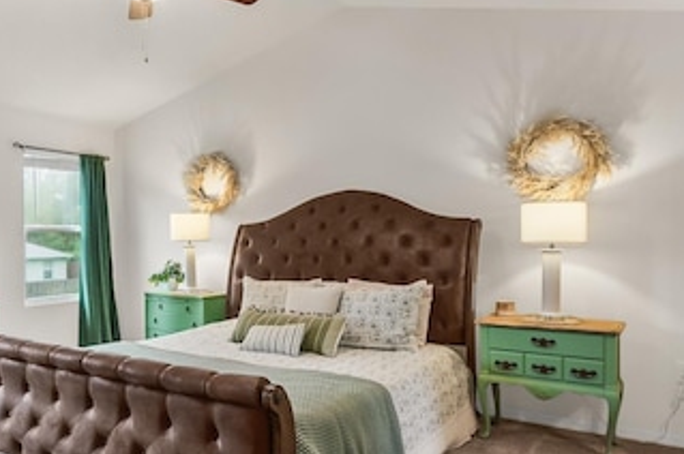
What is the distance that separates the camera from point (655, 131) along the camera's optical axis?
4212 mm

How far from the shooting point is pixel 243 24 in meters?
4.78

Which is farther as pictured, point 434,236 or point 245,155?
point 245,155

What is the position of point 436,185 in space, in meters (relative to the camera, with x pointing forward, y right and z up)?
(4.72, 0.61, 0.28)

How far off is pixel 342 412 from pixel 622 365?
2.26 meters

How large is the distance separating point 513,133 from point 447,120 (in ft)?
1.45

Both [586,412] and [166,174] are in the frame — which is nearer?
[586,412]

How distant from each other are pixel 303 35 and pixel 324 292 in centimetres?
213

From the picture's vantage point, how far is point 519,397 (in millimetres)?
4509

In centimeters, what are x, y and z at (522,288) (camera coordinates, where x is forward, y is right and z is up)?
(450, 111, -40)

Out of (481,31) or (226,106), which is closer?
(481,31)

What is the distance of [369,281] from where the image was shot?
15.2 feet

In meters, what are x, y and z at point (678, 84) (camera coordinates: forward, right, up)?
(4.17, 1.85, 0.79)

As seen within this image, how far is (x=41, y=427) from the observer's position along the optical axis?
2.90 metres

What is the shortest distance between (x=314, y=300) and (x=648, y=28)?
8.14 feet

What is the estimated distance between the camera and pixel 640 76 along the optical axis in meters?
4.25

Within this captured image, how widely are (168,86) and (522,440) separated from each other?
3.78 meters

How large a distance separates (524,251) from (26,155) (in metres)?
3.94

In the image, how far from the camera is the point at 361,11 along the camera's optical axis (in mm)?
4952

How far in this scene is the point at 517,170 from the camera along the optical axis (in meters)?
4.42

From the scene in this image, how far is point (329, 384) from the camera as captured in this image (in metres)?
2.93
